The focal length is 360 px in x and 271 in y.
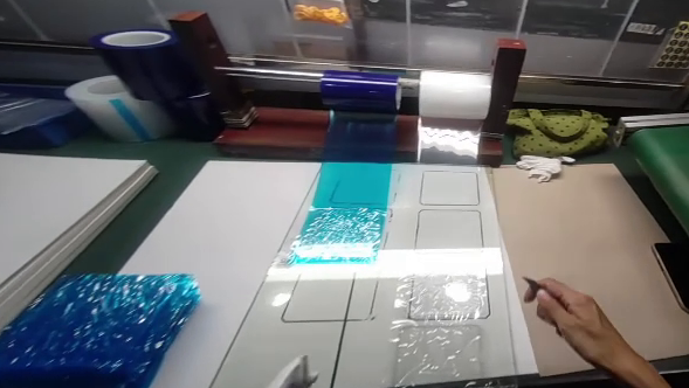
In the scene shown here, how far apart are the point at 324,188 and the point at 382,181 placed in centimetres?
10.5

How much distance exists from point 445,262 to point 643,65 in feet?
2.329

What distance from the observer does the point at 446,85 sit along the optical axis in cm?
62.0

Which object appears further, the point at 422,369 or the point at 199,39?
the point at 199,39

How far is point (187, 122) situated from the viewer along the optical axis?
91.9cm

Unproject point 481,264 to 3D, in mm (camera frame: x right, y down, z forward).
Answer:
(215, 158, 585)

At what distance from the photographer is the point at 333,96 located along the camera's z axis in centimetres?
68.8

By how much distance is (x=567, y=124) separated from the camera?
0.731 metres

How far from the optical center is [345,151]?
0.753 meters

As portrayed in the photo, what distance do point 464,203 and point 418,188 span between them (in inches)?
4.06

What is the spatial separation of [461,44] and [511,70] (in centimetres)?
24.6

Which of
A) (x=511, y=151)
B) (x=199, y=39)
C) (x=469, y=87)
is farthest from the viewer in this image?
(x=511, y=151)

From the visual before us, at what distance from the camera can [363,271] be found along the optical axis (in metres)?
0.618

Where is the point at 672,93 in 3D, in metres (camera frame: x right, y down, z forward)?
(0.734, -0.299, 0.613)

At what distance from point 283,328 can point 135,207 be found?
40.1cm

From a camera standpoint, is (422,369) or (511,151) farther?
(511,151)

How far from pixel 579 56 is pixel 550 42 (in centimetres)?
8.1

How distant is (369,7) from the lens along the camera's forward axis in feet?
2.125

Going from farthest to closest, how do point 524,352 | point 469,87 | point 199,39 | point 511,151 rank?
point 511,151 → point 199,39 → point 469,87 → point 524,352

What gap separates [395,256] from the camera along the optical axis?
625 millimetres

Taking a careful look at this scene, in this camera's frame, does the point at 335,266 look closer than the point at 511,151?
Yes

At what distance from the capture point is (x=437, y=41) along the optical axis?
72.9 cm

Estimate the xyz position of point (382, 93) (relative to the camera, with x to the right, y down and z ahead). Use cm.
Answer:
(6.1, -24.4, 67.2)
